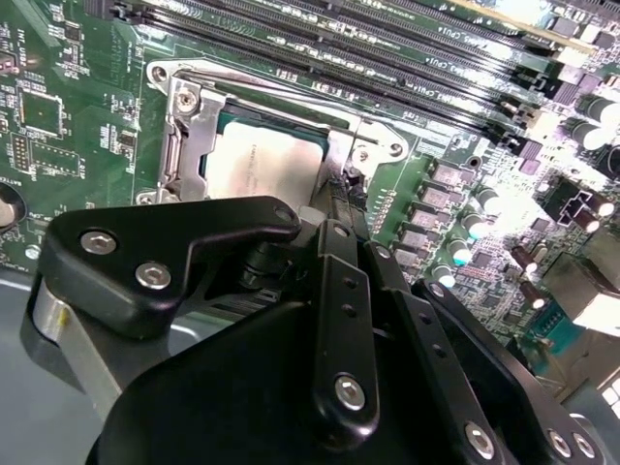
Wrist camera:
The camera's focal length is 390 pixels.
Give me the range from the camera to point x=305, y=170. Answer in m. About 0.152 metres
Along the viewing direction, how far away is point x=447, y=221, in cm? About 16.6 centimetres
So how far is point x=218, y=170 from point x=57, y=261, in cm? About 9.1 centimetres
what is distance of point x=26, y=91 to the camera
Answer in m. About 0.148 metres
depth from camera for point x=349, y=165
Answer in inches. About 6.0 inches
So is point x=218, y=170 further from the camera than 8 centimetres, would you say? Yep
